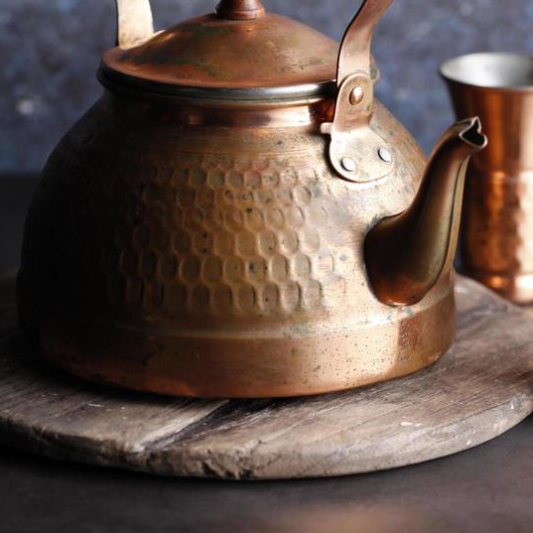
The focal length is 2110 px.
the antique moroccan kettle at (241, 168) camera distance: 878mm
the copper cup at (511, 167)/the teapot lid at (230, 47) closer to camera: the teapot lid
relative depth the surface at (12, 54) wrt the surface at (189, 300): 464mm
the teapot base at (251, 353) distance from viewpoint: 862mm
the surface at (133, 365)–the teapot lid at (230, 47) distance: 141mm
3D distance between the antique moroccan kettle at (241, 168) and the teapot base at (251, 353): 77mm
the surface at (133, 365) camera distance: 872mm
